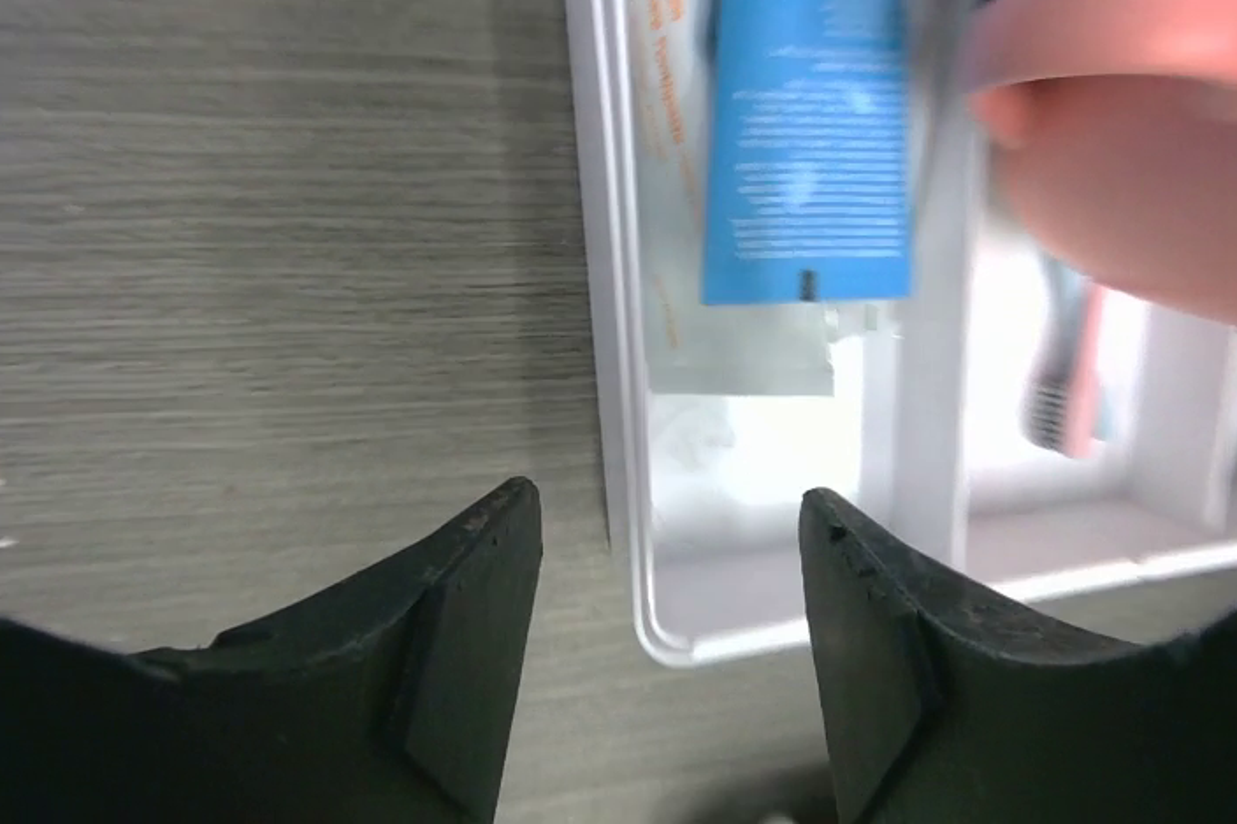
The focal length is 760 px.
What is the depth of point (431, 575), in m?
0.094
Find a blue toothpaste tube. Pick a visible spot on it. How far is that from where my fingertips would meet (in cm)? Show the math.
Where the fingertips would meet: pixel (666, 498), depth ≈ 14.9 cm
Blue toothpaste tube: pixel (807, 178), depth ≈ 14.6 cm
Ahead = object depth - fingertip depth = 14.6 - 14.9 = -0.3 cm
Right of the fingertips ≈ 2.7 cm
Down from the fingertips ≈ -6.2 cm
Distance = √(ahead² + right² + down²) = √((-0.3)² + 2.7² + (-6.2)²) = 6.8 cm
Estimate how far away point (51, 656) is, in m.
0.038
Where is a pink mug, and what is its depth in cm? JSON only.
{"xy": [1199, 108], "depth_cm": 11.5}
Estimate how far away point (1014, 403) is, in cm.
21.9
